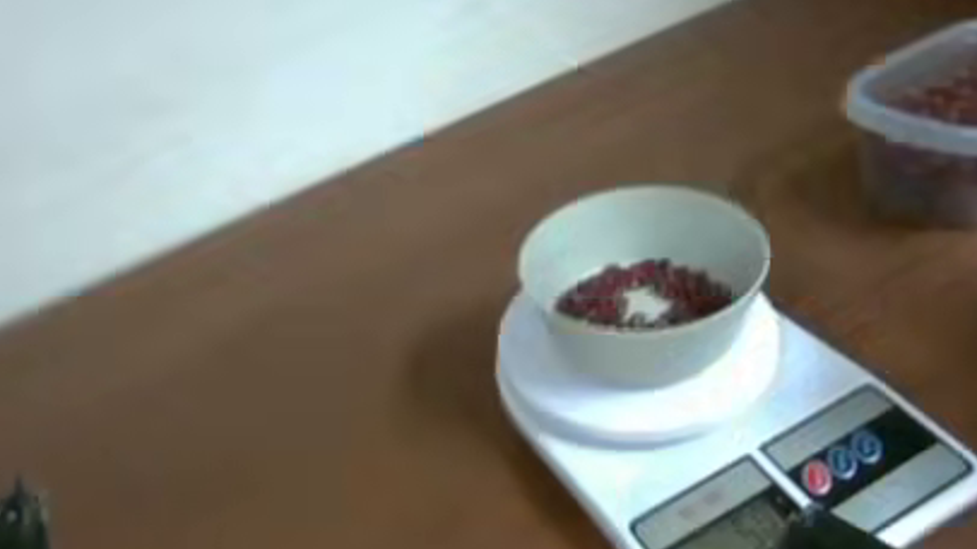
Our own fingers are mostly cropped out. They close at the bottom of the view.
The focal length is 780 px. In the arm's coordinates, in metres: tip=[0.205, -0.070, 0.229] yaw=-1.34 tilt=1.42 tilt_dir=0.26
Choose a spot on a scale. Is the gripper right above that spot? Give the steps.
Scale: at (749, 465)
Spot straight below the gripper: below the image
Error right in the image ≈ 0.102 m
Error up in the image ≈ 0.178 m
Image right, in the arm's axes = (cos(yaw), sin(yaw)) = (cos(-1.34), sin(-1.34)) = (0.229, -0.973)
Image up, in the arm's axes = (-sin(yaw), cos(yaw)) = (0.973, 0.229)
Move = error right · image right + error up · image up = 0.102 · (0.229, -0.973) + 0.178 · (0.973, 0.229) = (0.197, -0.058) m
Target = tip + move = (0.205, -0.070) + (0.197, -0.058) = (0.402, -0.128) m
Length of the move = √(0.197² + (-0.058)²) = 0.205 m
Lined up (within 0.02 m)? 0.205 ≥ 0.02, so no
